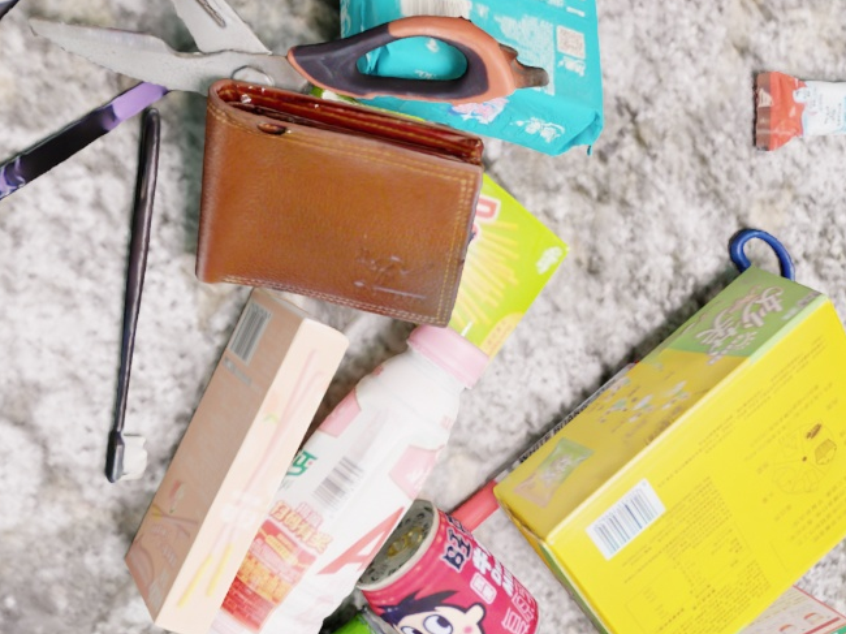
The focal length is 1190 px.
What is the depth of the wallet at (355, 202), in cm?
53.7
